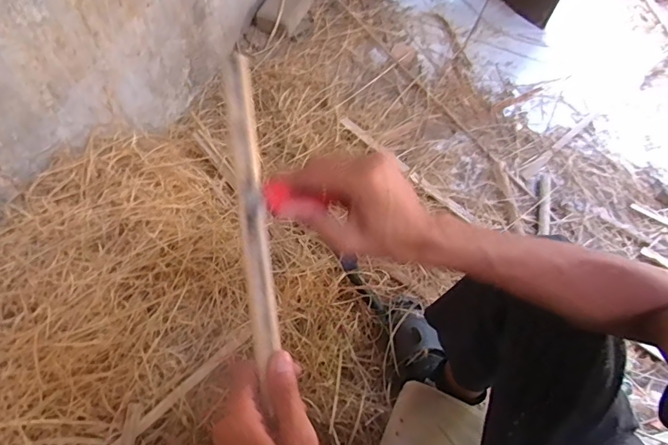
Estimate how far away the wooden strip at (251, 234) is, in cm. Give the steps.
Edge pixels: (230, 53), (272, 415)
Real span ≈ 29.5 cm
Span in pixels = sqrt((272 - 230)^2 + (415 - 53)^2) = 364 px
Focal length ≈ 450 px
Distance = focal length * real span / span in pixels = 450 * 29.5 / 364 = 36.5 cm
